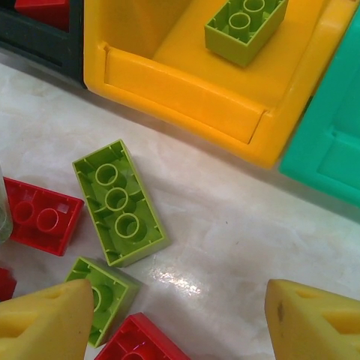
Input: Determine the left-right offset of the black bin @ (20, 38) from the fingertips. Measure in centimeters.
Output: 10.1 centimeters left
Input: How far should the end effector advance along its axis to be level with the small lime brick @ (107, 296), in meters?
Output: 0.038 meters
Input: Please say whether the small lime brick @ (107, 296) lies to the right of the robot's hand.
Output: no
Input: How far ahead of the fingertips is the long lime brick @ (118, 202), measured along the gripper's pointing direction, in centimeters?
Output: 7.7 centimeters
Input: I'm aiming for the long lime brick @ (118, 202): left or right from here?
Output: left
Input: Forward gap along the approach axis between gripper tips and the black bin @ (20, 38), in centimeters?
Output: 14.1 centimeters
